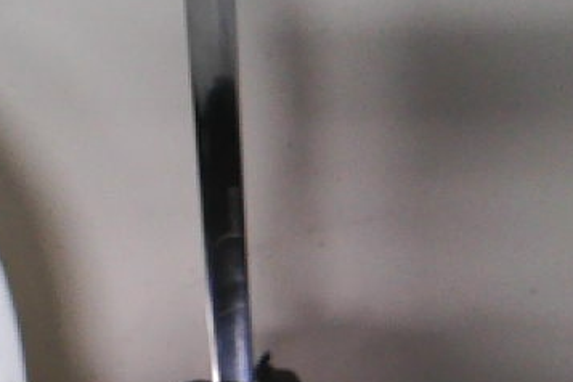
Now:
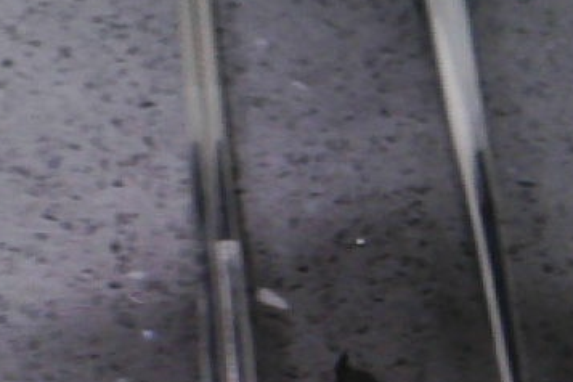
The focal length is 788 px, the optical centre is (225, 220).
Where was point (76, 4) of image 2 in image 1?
out of view
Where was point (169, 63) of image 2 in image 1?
out of view
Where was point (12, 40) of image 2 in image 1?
out of view
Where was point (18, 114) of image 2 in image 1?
out of view
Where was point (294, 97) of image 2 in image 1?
out of view
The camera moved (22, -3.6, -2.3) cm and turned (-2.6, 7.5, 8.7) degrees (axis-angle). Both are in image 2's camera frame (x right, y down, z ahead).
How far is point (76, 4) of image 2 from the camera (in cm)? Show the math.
Same point in image 1: out of view, so can't triangulate
Depth ≈ 18.1 cm
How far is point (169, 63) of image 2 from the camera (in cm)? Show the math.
Same point in image 1: out of view, so can't triangulate
Depth ≈ 18.0 cm
